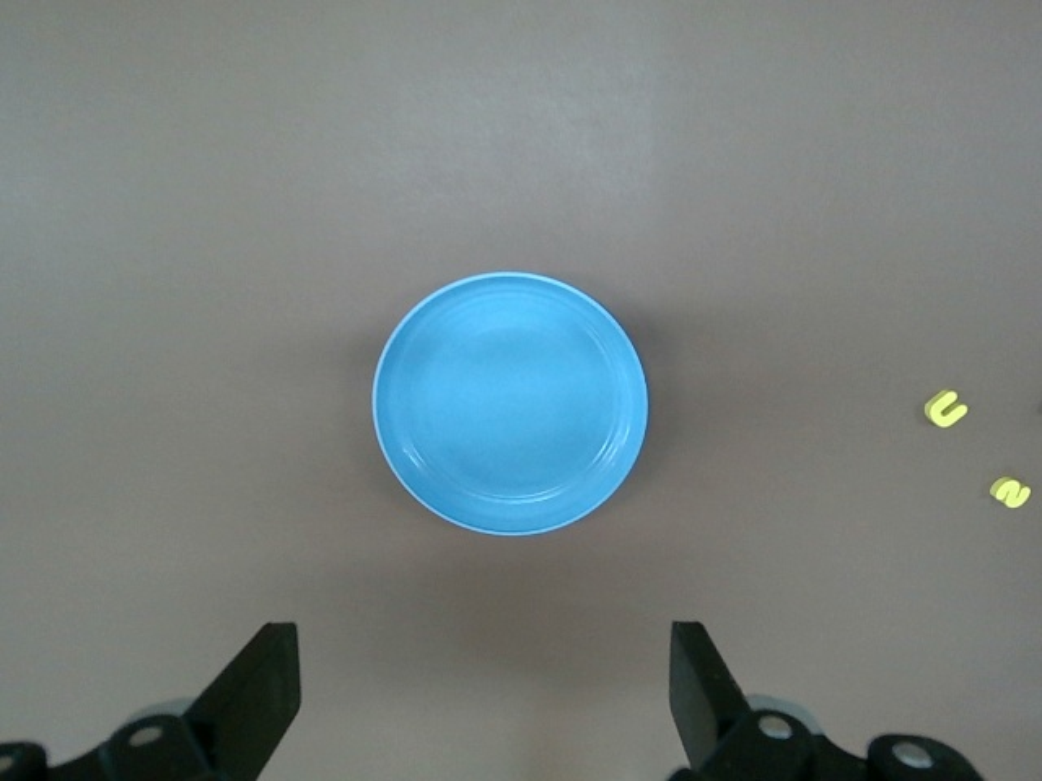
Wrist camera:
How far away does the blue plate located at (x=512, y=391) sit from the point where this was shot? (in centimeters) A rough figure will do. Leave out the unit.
47

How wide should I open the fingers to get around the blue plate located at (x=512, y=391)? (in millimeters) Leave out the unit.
197

